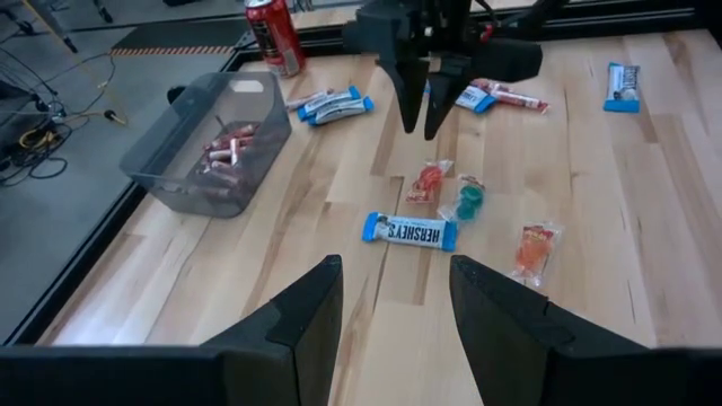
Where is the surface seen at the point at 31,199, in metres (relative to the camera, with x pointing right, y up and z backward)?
(-1.907, 0.042, -2.070)

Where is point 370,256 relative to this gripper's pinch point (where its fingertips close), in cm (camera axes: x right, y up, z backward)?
(-0.4, -3.2, -26.1)

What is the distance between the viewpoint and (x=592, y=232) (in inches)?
13.24

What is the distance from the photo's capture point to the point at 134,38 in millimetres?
3284

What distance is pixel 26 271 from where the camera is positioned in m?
1.700

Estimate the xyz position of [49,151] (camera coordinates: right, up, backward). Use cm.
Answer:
(-206.6, 35.8, -236.9)

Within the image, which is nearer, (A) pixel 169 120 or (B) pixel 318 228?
(B) pixel 318 228

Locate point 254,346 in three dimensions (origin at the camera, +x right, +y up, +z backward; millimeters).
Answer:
(-17, -22, -57)

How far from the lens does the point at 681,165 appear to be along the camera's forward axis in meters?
0.361

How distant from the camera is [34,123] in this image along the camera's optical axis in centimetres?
253.8

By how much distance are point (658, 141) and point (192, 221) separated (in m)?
0.540

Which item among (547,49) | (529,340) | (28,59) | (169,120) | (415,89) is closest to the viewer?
(529,340)

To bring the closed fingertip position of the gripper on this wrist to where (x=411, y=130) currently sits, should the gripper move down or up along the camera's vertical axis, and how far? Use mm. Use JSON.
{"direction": "up", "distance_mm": 99}

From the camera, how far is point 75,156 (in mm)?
2263

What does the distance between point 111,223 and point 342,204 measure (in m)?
0.306

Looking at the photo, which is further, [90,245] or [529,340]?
[90,245]

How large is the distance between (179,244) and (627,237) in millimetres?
473

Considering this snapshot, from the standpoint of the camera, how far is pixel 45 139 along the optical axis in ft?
8.039

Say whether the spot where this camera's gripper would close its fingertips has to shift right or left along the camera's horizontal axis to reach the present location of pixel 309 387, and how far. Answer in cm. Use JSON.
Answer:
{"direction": "left", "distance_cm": 2.0}

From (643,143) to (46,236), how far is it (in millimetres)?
2403

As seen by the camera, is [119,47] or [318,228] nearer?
[318,228]

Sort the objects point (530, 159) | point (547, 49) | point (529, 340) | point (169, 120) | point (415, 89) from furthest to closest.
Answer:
point (547, 49)
point (169, 120)
point (530, 159)
point (415, 89)
point (529, 340)

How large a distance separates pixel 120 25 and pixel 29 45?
2.987 feet

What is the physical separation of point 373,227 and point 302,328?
12.54 inches

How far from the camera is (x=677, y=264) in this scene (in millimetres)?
303

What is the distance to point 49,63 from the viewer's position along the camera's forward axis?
326.3cm

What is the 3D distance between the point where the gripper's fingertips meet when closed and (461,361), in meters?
0.222
